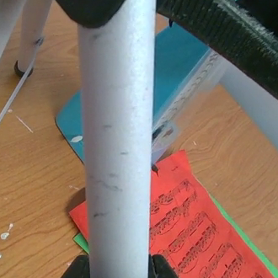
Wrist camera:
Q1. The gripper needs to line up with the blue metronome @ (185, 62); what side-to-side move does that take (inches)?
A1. Right: 2.1 in.

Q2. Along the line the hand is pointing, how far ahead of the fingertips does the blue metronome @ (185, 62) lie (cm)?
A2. 20.1 cm.

